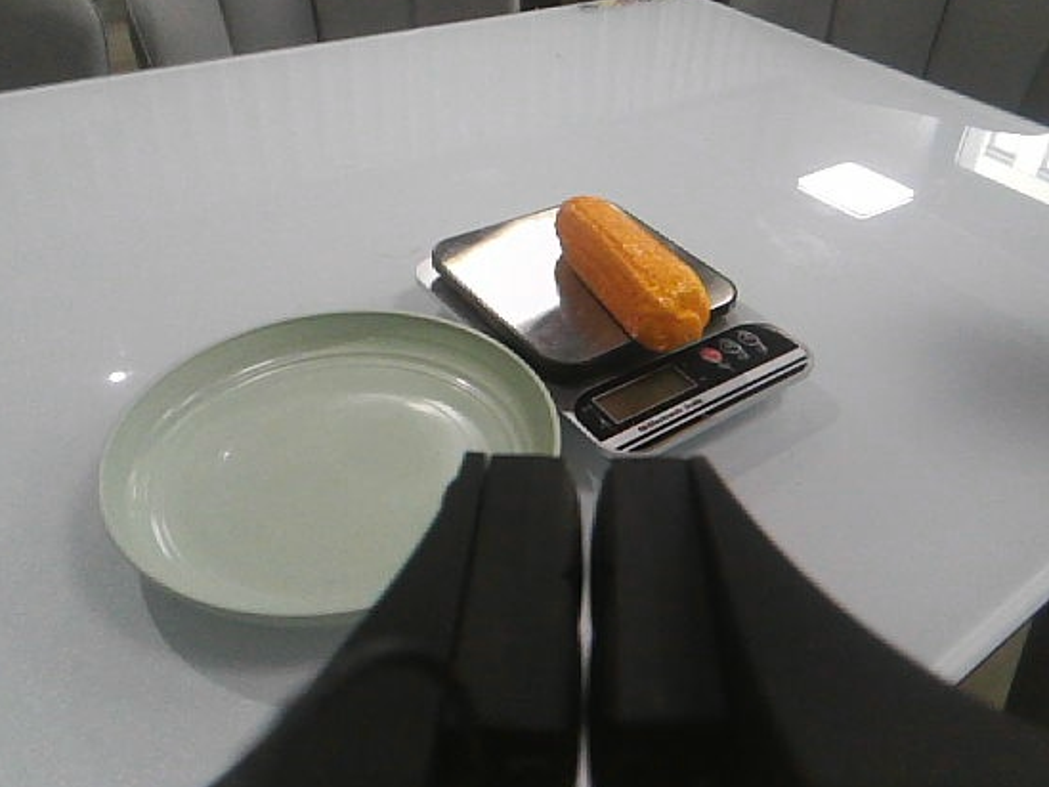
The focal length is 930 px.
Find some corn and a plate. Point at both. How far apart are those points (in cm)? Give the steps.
Corn: pixel (637, 276), depth ≈ 47.4 cm
Plate: pixel (276, 476), depth ≈ 43.1 cm
Gap across the image ≈ 19.2 cm
Depth gap = 47.4 - 43.1 = 4.3 cm
Straight-line distance = √(gap across the image² + depth gap²) = √(19.2² + 4.3²) = 19.7 cm
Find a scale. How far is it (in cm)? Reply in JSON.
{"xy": [637, 400], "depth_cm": 47.1}
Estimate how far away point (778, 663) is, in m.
0.070
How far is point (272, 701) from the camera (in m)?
0.348
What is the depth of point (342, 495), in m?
0.425
